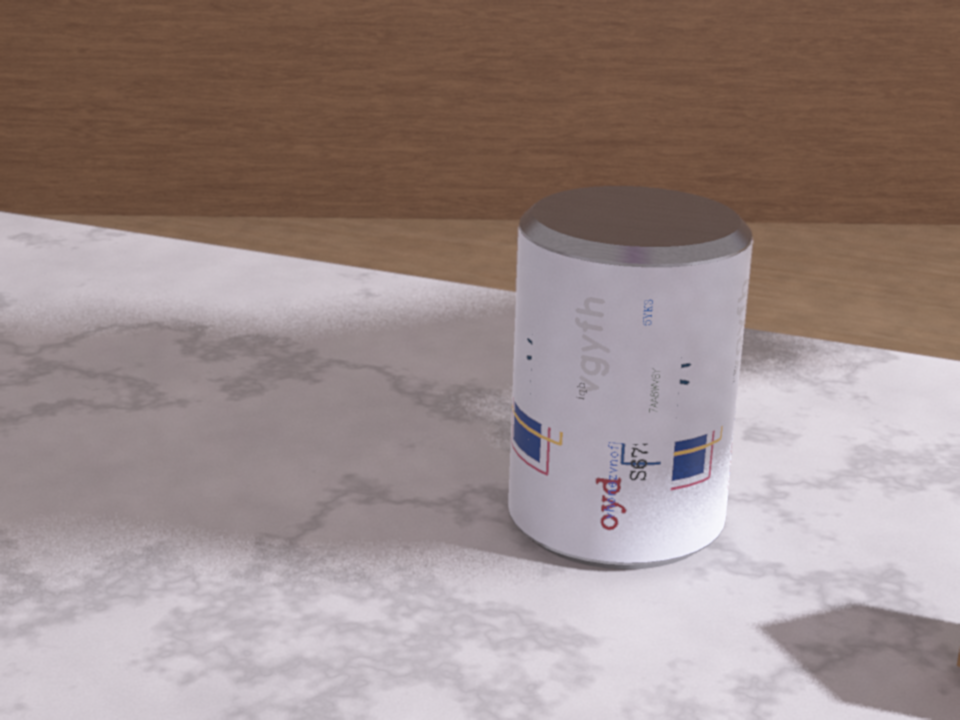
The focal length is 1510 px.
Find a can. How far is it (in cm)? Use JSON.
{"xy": [626, 373], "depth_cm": 46.0}
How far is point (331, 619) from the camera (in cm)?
45.9
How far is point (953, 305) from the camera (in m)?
3.384
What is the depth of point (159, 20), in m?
3.661
